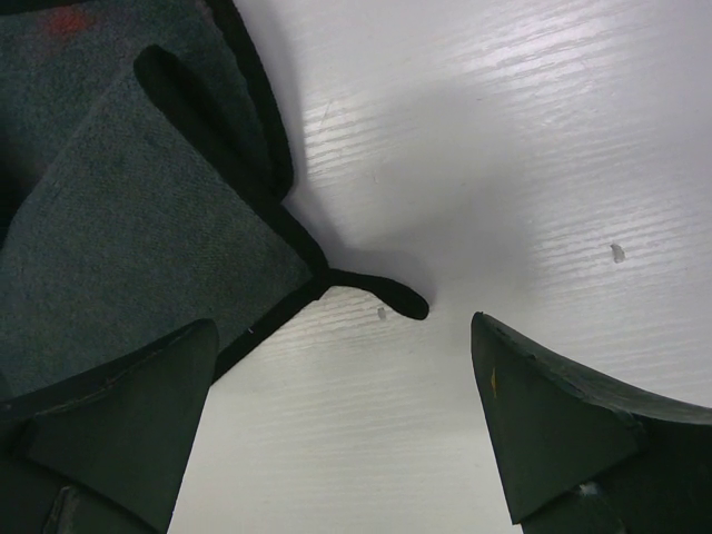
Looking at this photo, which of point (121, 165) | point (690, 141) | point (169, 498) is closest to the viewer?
point (169, 498)

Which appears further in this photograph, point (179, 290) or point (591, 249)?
point (179, 290)

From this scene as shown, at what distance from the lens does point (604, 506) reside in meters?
0.07

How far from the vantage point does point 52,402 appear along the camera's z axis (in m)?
0.08

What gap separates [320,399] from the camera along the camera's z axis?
0.675 ft

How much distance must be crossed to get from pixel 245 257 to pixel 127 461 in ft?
0.35

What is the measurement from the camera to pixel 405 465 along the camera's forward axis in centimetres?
20.9

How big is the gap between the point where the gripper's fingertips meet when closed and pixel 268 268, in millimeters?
53

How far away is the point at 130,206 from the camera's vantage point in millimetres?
188

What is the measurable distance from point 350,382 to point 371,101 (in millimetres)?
119

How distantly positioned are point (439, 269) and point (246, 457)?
14.4cm

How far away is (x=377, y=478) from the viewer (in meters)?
0.21

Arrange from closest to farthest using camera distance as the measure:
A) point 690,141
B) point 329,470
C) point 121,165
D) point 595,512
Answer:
point 595,512 < point 690,141 < point 121,165 < point 329,470

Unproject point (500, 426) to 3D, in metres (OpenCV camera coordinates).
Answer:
(0.039, 0.042, 0.119)

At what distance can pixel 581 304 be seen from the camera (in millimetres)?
167

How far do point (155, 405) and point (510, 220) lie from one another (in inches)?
5.10

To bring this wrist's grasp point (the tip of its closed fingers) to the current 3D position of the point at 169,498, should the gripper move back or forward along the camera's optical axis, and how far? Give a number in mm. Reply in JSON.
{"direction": "back", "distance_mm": 38}

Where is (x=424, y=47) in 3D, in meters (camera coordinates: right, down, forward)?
(0.023, -0.076, 0.149)

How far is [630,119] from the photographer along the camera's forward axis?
14.4 cm

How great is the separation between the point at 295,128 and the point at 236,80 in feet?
0.09

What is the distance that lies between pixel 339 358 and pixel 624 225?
0.407ft

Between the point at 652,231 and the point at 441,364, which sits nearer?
the point at 652,231

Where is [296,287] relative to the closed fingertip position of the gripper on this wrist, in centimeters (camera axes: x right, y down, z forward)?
(-2.1, -1.2, 3.8)

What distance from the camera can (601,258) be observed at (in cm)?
16.0

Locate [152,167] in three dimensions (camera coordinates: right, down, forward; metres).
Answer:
(-0.084, -0.042, 0.179)

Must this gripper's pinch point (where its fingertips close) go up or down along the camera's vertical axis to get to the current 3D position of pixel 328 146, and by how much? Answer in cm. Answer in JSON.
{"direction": "up", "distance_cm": 6.6}

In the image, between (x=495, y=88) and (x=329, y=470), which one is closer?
(x=495, y=88)
